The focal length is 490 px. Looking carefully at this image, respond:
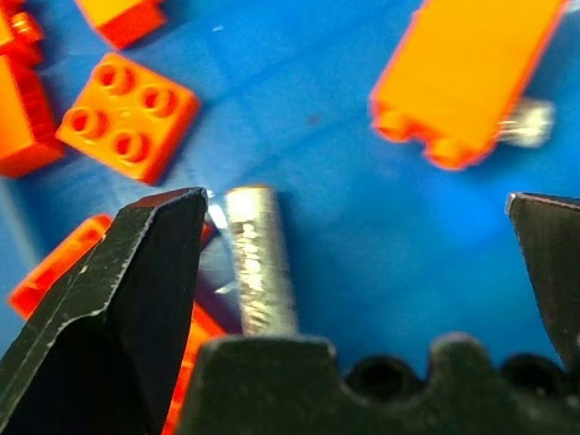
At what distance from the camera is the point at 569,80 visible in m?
0.137

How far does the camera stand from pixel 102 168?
0.149 metres

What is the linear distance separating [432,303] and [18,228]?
121 mm

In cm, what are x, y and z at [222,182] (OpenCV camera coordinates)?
(-1.9, -1.0, 14.6)

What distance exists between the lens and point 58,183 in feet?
0.489

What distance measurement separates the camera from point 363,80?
0.147 metres

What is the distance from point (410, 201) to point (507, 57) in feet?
0.149

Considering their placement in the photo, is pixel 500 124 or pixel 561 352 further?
pixel 500 124

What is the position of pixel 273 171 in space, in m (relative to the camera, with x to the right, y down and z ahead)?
(-0.005, -0.014, 0.145)

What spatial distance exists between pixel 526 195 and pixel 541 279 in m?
0.018

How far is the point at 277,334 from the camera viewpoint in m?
0.126

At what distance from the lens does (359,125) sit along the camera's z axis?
0.473 ft

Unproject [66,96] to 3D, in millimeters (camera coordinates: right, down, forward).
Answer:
(-68, -37, 154)

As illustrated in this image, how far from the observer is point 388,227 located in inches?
5.42

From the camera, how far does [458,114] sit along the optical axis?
0.373ft

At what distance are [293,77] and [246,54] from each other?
1.7 cm

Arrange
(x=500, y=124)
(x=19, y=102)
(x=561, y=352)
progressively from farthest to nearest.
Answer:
(x=19, y=102), (x=500, y=124), (x=561, y=352)

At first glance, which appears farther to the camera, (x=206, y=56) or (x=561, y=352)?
(x=206, y=56)

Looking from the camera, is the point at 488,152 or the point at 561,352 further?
the point at 488,152

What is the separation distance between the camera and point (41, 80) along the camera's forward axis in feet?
0.514

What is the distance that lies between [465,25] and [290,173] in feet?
0.203

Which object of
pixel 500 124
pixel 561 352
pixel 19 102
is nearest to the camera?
pixel 561 352
